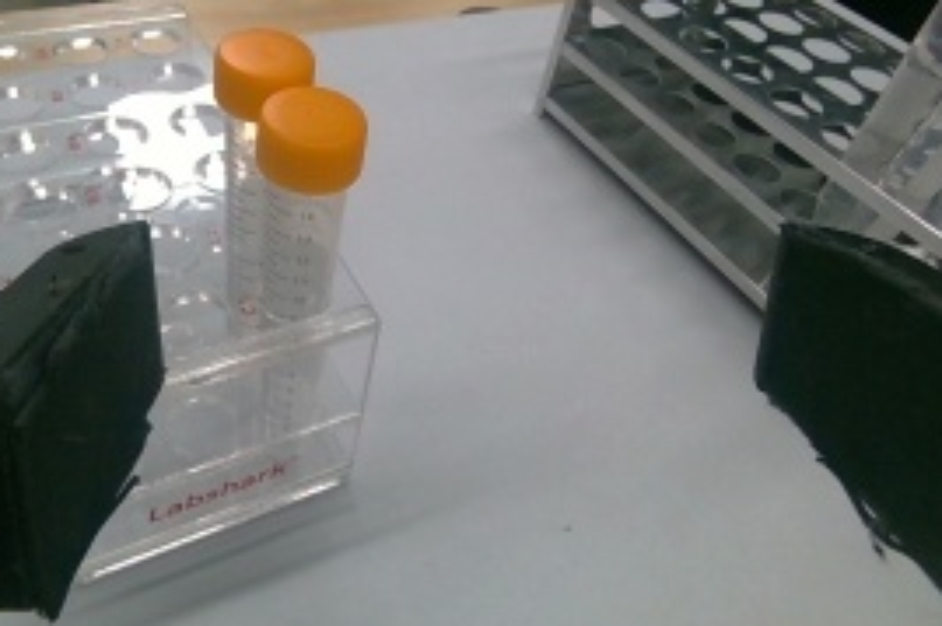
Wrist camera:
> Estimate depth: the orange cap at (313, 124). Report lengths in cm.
Looks like 14.1 centimeters.
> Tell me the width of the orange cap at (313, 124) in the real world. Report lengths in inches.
Approximately 0.8 inches.
